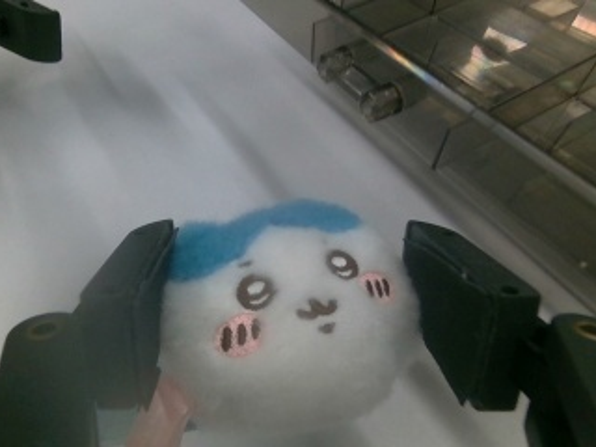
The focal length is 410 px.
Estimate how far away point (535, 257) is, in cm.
18.4
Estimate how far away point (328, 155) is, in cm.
22.9
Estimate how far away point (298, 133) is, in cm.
24.1
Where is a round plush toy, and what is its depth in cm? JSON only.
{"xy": [289, 325], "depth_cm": 6.8}
